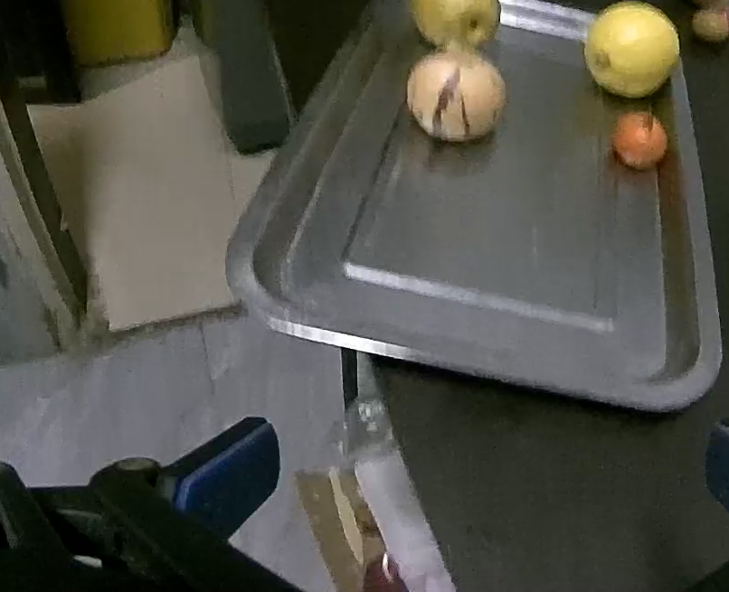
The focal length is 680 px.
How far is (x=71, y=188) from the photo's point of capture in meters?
1.370

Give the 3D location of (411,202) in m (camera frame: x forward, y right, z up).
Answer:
(0.314, 0.022, 0.044)

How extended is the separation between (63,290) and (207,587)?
112.4cm

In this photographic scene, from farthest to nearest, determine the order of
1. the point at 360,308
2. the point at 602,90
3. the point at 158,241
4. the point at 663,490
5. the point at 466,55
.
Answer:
the point at 158,241, the point at 602,90, the point at 466,55, the point at 360,308, the point at 663,490

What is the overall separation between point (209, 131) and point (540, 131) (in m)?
1.250

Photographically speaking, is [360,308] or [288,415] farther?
[288,415]

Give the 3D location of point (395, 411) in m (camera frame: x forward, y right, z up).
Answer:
(0.247, 0.011, -0.043)

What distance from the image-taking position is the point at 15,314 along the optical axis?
3.385ft

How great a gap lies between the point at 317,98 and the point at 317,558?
0.765m

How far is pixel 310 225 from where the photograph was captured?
0.986ft

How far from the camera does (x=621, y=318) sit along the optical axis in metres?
0.274

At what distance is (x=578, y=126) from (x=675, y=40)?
8.5 centimetres

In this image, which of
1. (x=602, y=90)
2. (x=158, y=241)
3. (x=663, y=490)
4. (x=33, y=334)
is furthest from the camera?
(x=158, y=241)

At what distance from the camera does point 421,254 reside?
0.962 feet

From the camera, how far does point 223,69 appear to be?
1262mm

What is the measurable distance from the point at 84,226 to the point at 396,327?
1204 millimetres

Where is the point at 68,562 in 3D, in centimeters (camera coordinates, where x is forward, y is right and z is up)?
(7.3, -3.8, -3.3)

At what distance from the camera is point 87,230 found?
1294mm

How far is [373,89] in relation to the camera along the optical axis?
36.8cm

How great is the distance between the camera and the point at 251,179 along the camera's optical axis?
139.0cm

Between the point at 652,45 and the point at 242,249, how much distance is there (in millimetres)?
256

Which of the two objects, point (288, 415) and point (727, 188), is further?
point (288, 415)

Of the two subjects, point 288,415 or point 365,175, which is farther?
point 288,415
